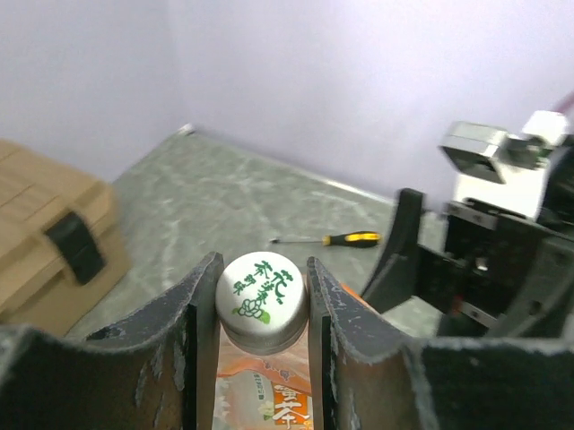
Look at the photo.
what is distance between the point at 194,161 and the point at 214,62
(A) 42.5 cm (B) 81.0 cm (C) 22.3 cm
(C) 22.3 cm
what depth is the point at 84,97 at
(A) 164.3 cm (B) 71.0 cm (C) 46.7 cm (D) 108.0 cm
(B) 71.0 cm
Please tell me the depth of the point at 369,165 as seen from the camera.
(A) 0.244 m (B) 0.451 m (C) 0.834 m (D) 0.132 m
(C) 0.834 m
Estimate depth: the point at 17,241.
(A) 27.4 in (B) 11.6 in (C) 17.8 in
(C) 17.8 in
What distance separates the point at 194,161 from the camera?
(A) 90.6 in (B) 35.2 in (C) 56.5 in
(B) 35.2 in
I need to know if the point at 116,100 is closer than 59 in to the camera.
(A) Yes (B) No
(A) Yes
